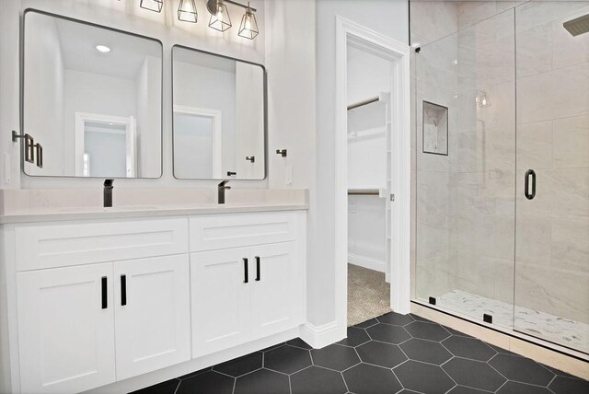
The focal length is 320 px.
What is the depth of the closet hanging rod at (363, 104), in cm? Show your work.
Edge pixels: (346, 108), (379, 98)
Actual span ≈ 37.8 cm
Apparent span = √((379 - 346)² + (108 - 98)²) = 34 px
Depth = focal length × actual span / apparent span = 320 × 37.8 / 34 = 355.8 cm
